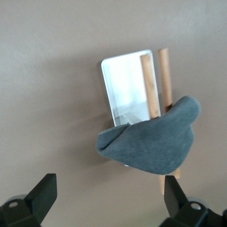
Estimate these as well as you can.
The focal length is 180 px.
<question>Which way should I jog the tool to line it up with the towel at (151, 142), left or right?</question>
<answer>right</answer>
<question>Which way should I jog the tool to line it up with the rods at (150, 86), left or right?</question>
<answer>right</answer>
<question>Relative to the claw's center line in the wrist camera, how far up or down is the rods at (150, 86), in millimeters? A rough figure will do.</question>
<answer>up 94 mm</answer>
